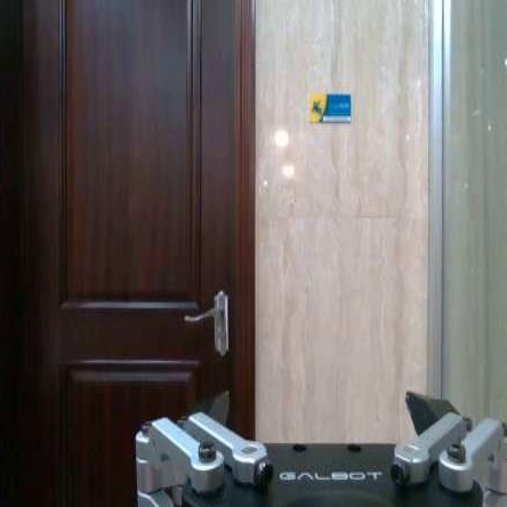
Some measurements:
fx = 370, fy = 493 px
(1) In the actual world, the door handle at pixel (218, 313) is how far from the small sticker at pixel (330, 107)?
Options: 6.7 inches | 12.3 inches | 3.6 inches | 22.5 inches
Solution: 22.5 inches
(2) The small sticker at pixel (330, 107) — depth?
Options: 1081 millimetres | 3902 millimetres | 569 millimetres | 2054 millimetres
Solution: 1081 millimetres
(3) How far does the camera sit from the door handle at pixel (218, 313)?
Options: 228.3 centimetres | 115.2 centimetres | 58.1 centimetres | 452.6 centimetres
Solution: 115.2 centimetres
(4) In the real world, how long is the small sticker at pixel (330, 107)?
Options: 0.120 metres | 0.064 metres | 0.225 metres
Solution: 0.120 metres
